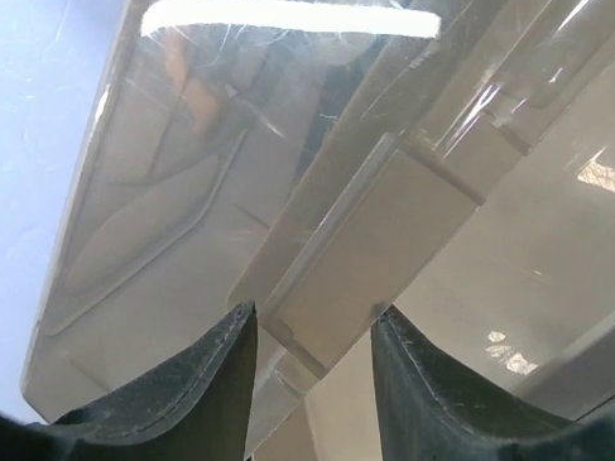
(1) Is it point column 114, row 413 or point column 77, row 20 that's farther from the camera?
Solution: point column 77, row 20
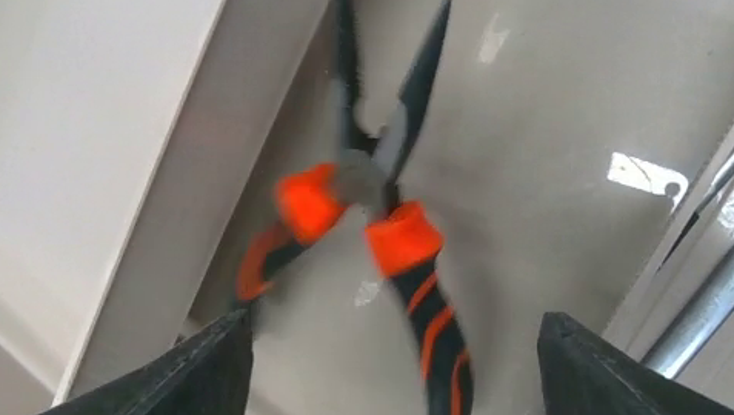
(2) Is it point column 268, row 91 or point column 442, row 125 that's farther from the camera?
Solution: point column 442, row 125
